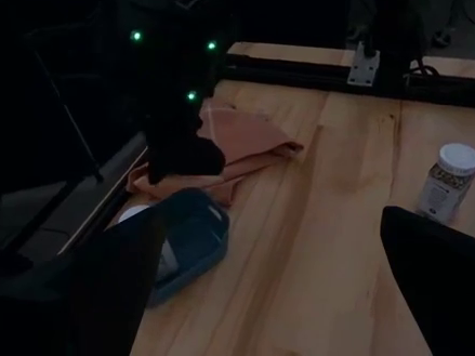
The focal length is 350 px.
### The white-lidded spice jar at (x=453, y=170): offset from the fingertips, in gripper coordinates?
Right by 23.7 cm, then down by 9.1 cm, then forward by 28.8 cm.

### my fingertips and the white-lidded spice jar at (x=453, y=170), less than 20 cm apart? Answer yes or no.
No.

